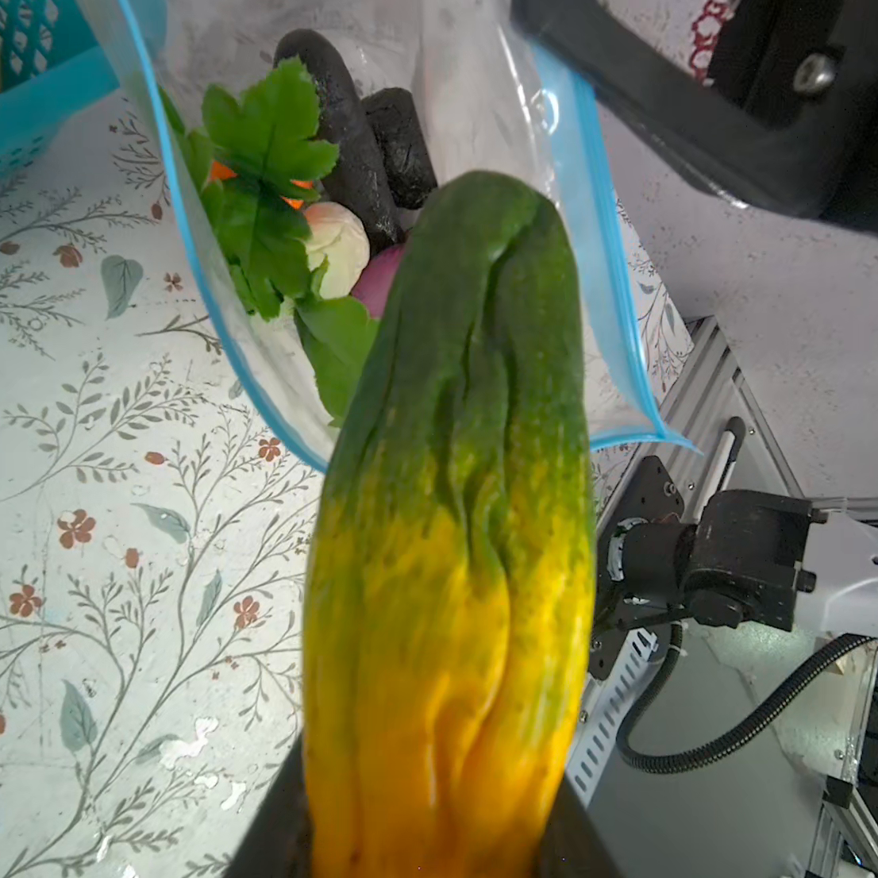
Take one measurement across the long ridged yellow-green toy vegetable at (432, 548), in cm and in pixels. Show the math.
Actual size: about 3.9 cm
Opposite edges: (314, 542), (592, 558)
Size in pixels = sqrt((592 - 314)^2 + (558 - 542)^2) = 278 px
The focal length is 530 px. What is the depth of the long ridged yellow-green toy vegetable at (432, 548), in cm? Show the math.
Depth = focal length * actual size / size in pixels = 530 * 3.9 / 278 = 7.4 cm
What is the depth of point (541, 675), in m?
0.067
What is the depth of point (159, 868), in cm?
26.8
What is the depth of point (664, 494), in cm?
53.1
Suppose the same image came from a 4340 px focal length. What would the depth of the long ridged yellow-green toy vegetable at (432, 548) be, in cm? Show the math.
Depth = focal length * actual size / size in pixels = 4340 * 3.9 / 278 = 60.9 cm
